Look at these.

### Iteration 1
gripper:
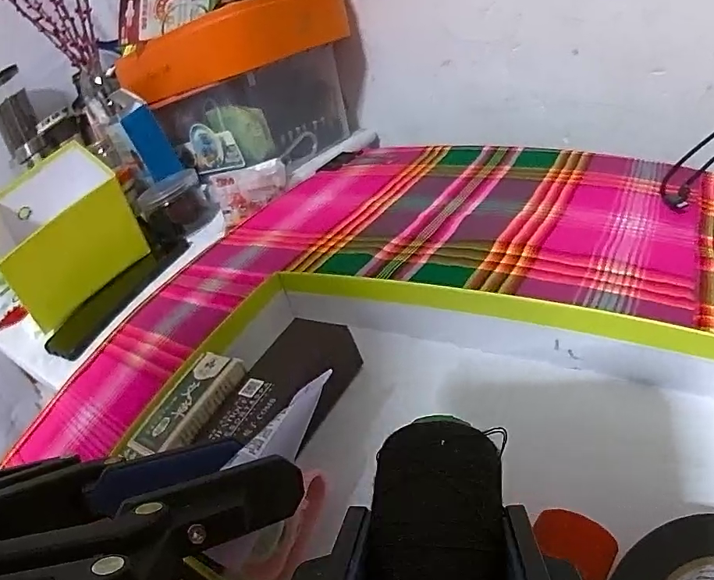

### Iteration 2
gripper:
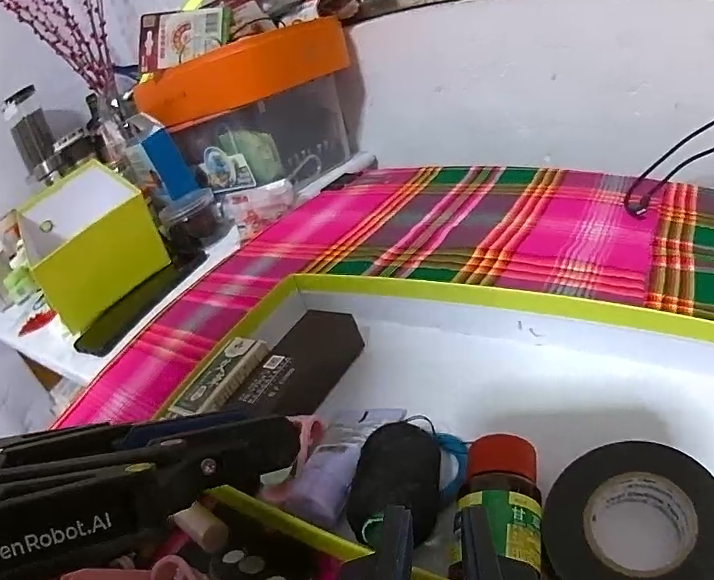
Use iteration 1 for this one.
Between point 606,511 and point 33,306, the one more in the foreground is point 606,511.
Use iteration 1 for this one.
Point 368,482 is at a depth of 17.8 cm.
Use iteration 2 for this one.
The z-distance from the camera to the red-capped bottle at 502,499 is 14.2 cm.
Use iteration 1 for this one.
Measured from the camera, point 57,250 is 40.2 cm away.
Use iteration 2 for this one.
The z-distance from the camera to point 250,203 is 52.9 cm.
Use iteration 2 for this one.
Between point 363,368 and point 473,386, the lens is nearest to point 473,386.
